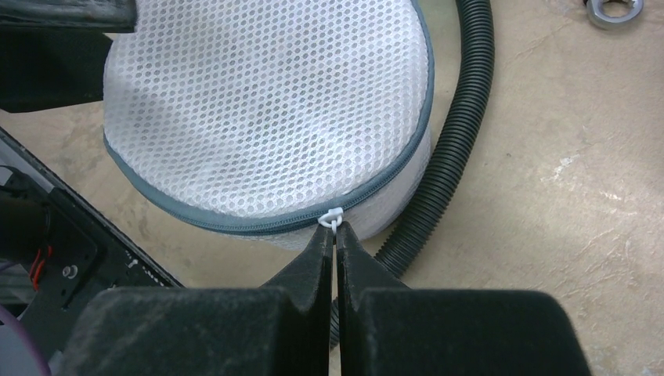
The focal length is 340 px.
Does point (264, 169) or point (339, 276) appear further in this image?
point (264, 169)

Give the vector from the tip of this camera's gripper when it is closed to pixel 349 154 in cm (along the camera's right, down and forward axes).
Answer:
(0.6, -3.1, -0.8)

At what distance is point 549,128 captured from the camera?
24.3cm

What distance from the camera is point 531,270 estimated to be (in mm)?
223

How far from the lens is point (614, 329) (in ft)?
0.660

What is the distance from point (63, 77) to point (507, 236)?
279 millimetres

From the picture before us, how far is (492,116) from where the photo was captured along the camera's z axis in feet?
0.847

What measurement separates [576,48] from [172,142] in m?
0.285

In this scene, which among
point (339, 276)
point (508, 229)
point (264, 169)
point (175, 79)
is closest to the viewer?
point (339, 276)

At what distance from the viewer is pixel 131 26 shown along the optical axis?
0.367 feet

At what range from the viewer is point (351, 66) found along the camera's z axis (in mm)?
157

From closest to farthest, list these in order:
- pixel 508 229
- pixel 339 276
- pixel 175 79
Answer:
1. pixel 339 276
2. pixel 175 79
3. pixel 508 229

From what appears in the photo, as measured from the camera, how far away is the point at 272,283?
8.2cm

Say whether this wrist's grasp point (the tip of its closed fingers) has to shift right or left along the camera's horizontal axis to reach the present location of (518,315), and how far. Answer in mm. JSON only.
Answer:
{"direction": "right", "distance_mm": 19}

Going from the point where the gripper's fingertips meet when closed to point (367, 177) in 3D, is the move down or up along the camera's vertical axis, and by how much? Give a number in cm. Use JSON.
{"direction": "up", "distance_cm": 2.2}

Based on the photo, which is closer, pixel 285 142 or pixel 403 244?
pixel 285 142

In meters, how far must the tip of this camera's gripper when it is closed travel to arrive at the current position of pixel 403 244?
0.103

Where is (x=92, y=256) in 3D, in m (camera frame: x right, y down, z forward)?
(-0.246, 0.063, 0.336)

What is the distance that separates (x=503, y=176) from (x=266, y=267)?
0.649ft

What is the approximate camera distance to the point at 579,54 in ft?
0.820

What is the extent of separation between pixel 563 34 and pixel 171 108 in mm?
282

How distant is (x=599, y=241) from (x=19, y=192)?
57.6cm

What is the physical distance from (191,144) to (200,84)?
1.28 inches

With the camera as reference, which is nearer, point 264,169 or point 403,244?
point 264,169

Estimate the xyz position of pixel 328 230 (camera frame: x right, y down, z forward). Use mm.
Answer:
(-4, 14, 129)

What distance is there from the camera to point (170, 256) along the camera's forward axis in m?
0.321

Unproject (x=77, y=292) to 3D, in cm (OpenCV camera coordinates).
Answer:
(-26.1, 9.9, 33.6)
